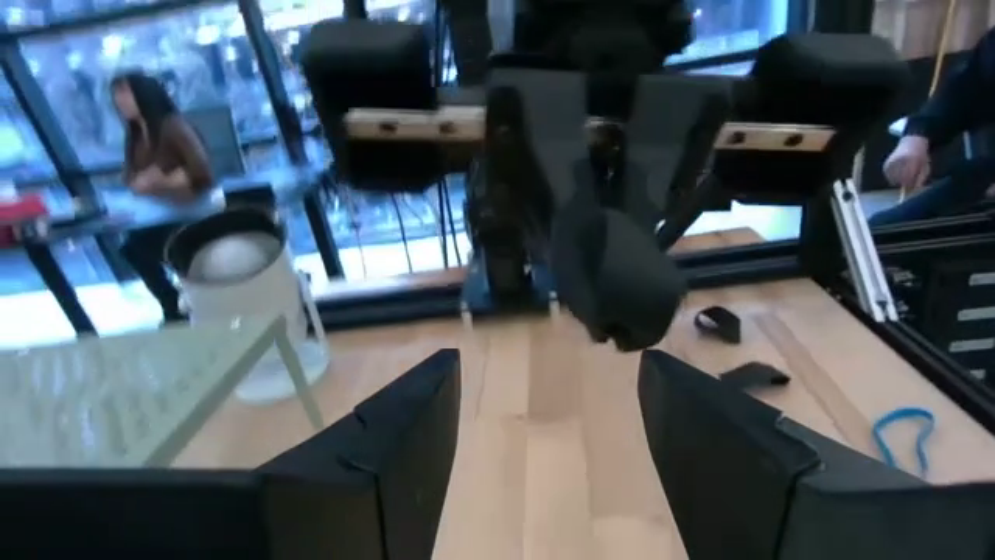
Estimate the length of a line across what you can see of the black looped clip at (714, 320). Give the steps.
Actual size ≈ 4.9 cm
Opposite edges: (697, 314), (741, 331)
Size in pixels = √((741 - 697)² + (331 - 314)²) = 47 px
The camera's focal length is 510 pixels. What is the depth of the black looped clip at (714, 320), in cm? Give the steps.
Distance = focal length × actual size / size in pixels = 510 × 4.9 / 47 = 53.2 cm
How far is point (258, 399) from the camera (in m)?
0.53
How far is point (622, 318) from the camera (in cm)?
12.5
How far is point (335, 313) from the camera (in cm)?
66.4
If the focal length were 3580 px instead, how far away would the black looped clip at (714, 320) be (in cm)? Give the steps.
Distance = focal length × actual size / size in pixels = 3580 × 4.9 / 47 = 373.2 cm
